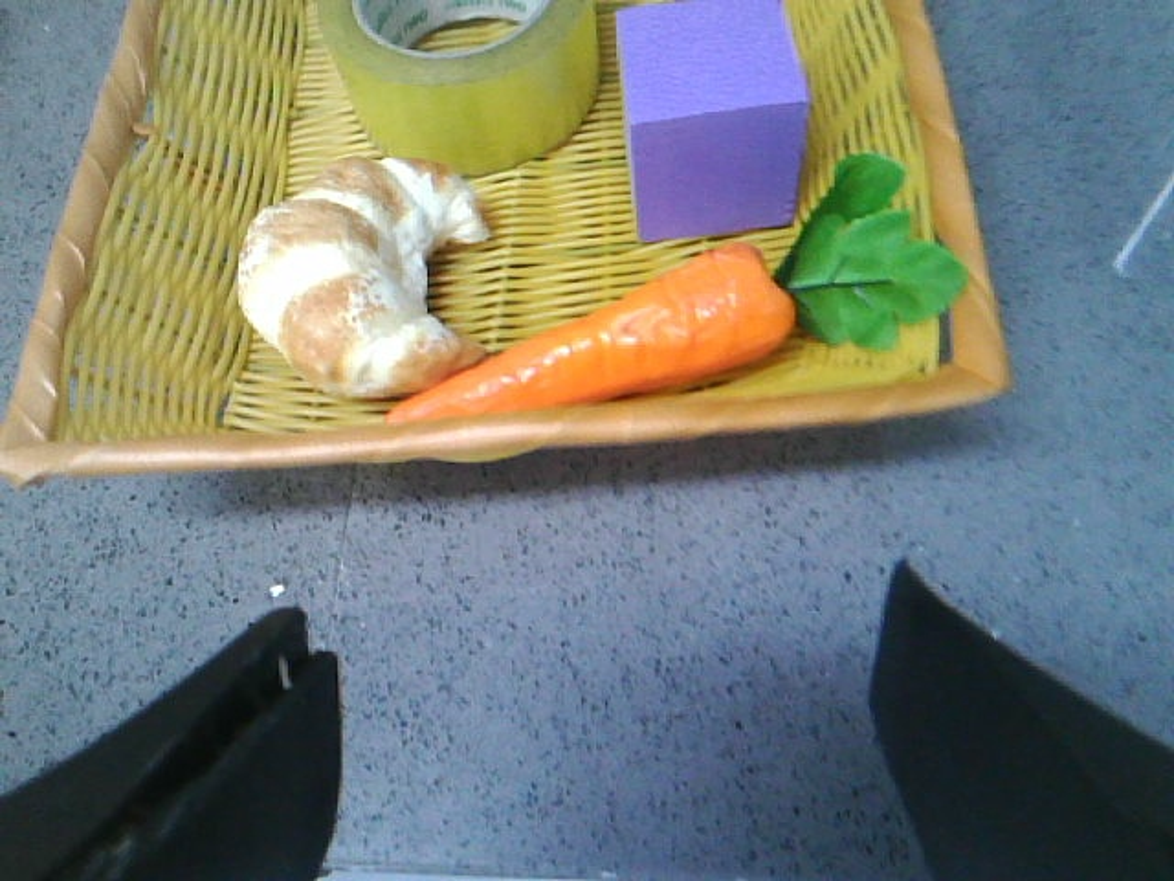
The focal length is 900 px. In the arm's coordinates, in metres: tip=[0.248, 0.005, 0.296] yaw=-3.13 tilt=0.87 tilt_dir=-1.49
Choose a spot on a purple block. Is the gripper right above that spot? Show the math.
Purple block: pixel (710, 72)
Spot straight below the gripper: (652, 816)
Gap right in the picture ≈ 0.034 m
Gap up in the picture ≈ 0.225 m
Picture right, in the arm's axes = (cos(yaw), sin(yaw)) = (cos(-3.13), sin(-3.13)) = (-1.000, -0.012)
Picture up, in the arm's axes = (-sin(yaw), cos(yaw)) = (0.012, -1.000)
Move = gap right × picture right + gap up × picture up = 0.034 × (-1.000, -0.012) + 0.225 × (0.012, -1.000) = (-0.031, -0.225) m
New position = tip + move = (0.248, 0.005) + (-0.031, -0.225) = (0.217, -0.220) m
Distance to move = √((-0.031)² + (-0.225)²) = 0.227 m
Lined up (within 0.02 m)? 0.227 ≥ 0.02, so no
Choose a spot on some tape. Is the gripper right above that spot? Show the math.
Tape: pixel (487, 109)
Spot straight below the gripper: (652, 816)
Gap right in the picture ≈ -0.050 m
Gap up in the picture ≈ 0.246 m
Picture right, in the arm's axes = (cos(yaw), sin(yaw)) = (cos(-3.13), sin(-3.13)) = (-1.000, -0.012)
Picture up, in the arm's axes = (-sin(yaw), cos(yaw)) = (0.012, -1.000)
Move = gap right × picture right + gap up × picture up = -0.050 × (-1.000, -0.012) + 0.246 × (0.012, -1.000) = (0.053, -0.245) m
New position = tip + move = (0.248, 0.005) + (0.053, -0.245) = (0.301, -0.240) m
Distance to move = √(0.053² + (-0.245)²) = 0.251 m
Lined up (within 0.02 m)? 0.251 ≥ 0.02, so no
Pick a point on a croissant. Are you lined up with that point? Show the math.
Croissant: pixel (332, 270)
Spot straight below the gripper: (652, 816)
Gap right in the picture ≈ -0.095 m
Gap up in the picture ≈ 0.159 m
Picture right, in the arm's axes = (cos(yaw), sin(yaw)) = (cos(-3.13), sin(-3.13)) = (-1.000, -0.012)
Picture up, in the arm's axes = (-sin(yaw), cos(yaw)) = (0.012, -1.000)
Move = gap right × picture right + gap up × picture up = -0.095 × (-1.000, -0.012) + 0.159 × (0.012, -1.000) = (0.097, -0.158) m
New position = tip + move = (0.248, 0.005) + (0.097, -0.158) = (0.345, -0.153) m
Distance to move = √(0.097² + (-0.158)²) = 0.185 m
Lined up (within 0.02 m)? 0.185 ≥ 0.02, so no
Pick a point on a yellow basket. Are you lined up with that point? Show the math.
Yellow basket: pixel (222, 111)
Spot straight below the gripper: (652, 816)
Gap right in the picture ≈ -0.162 m
Gap up in the picture ≈ 0.266 m
Picture right, in the arm's axes = (cos(yaw), sin(yaw)) = (cos(-3.13), sin(-3.13)) = (-1.000, -0.012)
Picture up, in the arm's axes = (-sin(yaw), cos(yaw)) = (0.012, -1.000)
Move = gap right × picture right + gap up × picture up = -0.162 × (-1.000, -0.012) + 0.266 × (0.012, -1.000) = (0.165, -0.264) m
New position = tip + move = (0.248, 0.005) + (0.165, -0.264) = (0.413, -0.259) m
Distance to move = √(0.165² + (-0.264)²) = 0.311 m
Lined up (within 0.02 m)? 0.311 ≥ 0.02, so no
